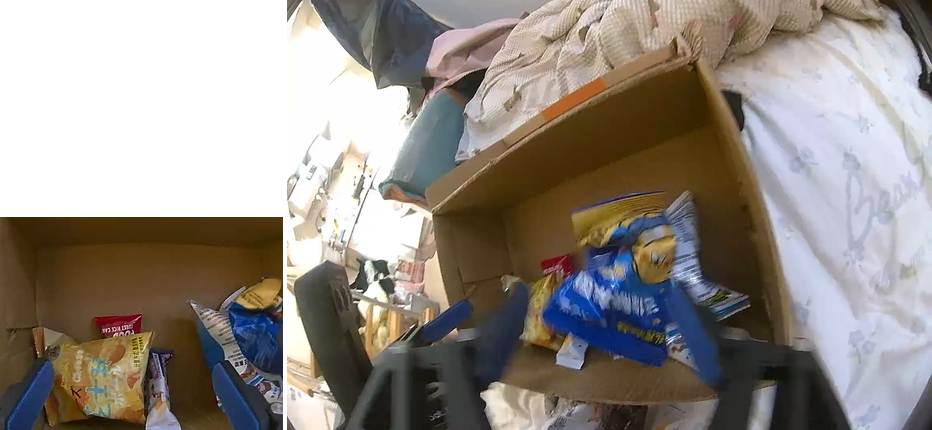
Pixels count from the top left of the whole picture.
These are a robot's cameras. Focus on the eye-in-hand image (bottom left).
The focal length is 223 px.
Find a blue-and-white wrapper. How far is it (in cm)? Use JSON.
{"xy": [219, 341], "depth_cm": 18.9}
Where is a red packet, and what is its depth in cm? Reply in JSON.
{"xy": [118, 325], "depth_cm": 20.4}
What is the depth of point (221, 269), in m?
0.244
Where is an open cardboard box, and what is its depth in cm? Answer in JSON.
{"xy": [12, 272], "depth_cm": 13.8}
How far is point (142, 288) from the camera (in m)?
0.224
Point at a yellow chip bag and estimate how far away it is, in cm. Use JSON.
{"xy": [102, 381], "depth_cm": 15.8}
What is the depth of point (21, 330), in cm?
15.6
